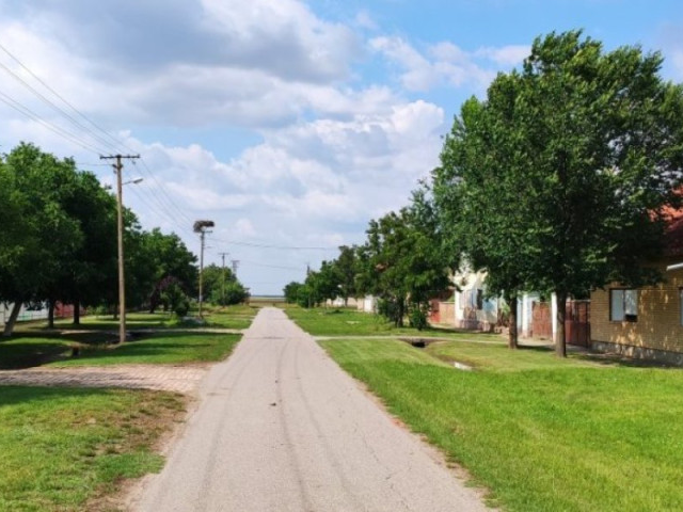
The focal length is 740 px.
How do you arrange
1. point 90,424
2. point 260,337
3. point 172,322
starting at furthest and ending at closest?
point 172,322, point 260,337, point 90,424

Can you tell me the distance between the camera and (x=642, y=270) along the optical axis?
23.5 metres

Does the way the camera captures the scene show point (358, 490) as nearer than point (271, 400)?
Yes

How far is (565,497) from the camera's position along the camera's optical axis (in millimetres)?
7051

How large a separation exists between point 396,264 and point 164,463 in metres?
41.3

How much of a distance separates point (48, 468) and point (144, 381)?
9826mm

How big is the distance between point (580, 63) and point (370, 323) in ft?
125

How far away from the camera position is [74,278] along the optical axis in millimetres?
38718

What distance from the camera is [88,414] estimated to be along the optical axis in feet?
37.1

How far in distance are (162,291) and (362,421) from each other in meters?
68.9

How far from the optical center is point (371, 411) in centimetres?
1304

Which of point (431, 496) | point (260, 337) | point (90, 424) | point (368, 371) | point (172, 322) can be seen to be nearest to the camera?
point (431, 496)

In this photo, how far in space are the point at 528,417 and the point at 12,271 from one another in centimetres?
2158

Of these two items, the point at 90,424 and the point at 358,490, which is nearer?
the point at 358,490

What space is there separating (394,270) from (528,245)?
2614cm

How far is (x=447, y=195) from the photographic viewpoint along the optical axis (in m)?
27.3

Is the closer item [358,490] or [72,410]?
[358,490]

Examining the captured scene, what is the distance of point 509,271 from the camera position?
982 inches

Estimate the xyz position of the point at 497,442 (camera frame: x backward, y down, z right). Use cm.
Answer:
(-997, 245, 204)

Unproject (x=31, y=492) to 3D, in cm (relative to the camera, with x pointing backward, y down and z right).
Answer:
(-664, 219, -286)

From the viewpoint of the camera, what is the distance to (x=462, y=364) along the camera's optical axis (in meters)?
25.1

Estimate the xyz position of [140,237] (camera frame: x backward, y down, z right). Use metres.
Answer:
(-52.32, -1.34, -14.45)

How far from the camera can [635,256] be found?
79.3ft
